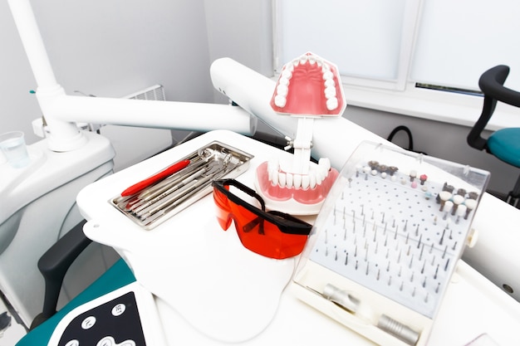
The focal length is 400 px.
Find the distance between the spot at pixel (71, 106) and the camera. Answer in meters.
0.668 m from the camera.
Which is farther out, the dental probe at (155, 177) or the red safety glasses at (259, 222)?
Looks like the dental probe.
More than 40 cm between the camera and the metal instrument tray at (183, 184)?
yes
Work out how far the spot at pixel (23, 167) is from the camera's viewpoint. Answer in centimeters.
Somewhere near 63.1 cm.
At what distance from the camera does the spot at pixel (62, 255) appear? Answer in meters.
About 0.567 m.
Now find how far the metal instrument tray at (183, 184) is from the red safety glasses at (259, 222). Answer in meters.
My estimate is 0.162 m.
